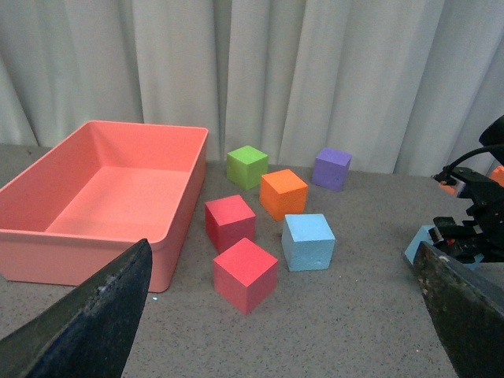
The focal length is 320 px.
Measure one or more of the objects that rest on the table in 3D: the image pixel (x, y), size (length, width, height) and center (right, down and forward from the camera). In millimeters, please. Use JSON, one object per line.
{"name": "red cube", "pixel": [245, 274], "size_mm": [60, 59, 59], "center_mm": [-8, 116, 401]}

